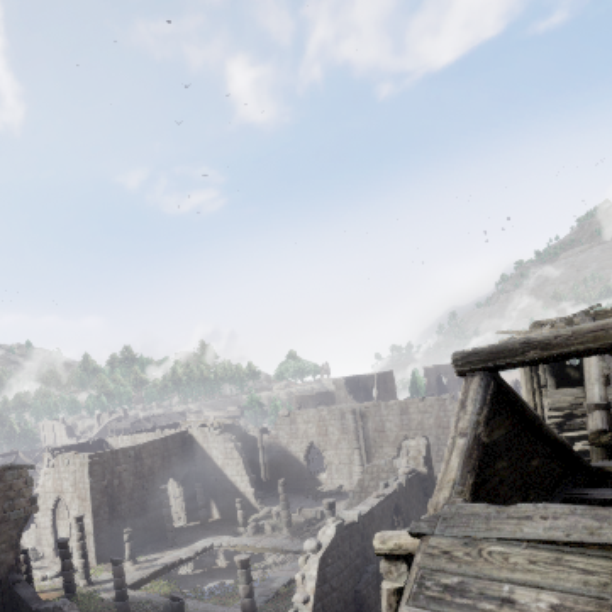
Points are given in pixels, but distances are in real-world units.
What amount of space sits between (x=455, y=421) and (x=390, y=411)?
36420mm

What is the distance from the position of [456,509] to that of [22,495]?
2149 centimetres

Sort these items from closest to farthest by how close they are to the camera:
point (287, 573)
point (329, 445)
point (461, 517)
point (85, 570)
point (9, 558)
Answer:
point (461, 517), point (9, 558), point (287, 573), point (85, 570), point (329, 445)

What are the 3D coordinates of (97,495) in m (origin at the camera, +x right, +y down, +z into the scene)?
(-13.24, 12.15, 31.71)

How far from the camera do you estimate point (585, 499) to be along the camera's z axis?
9.68 m

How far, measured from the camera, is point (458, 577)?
5.54 metres

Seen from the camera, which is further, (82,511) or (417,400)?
(417,400)

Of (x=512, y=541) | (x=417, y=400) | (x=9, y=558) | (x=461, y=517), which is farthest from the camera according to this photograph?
(x=417, y=400)

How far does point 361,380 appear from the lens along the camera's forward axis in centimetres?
8000

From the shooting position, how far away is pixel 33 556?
108ft

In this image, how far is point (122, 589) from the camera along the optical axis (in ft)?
69.2

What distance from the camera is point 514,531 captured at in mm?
5715

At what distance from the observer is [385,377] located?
75507 mm

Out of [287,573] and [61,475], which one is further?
[61,475]

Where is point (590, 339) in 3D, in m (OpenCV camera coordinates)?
(3.70, 0.54, 7.80)

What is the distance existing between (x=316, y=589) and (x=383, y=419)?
91.5 feet

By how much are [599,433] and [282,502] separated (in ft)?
74.3

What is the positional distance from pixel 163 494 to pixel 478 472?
30467 millimetres

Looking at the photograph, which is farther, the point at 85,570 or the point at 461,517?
the point at 85,570

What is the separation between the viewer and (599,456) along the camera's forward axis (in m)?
15.1

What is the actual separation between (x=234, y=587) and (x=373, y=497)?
936cm

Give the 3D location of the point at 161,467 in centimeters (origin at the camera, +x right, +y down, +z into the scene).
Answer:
(-1066, 1201, 3767)

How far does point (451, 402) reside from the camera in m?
41.3
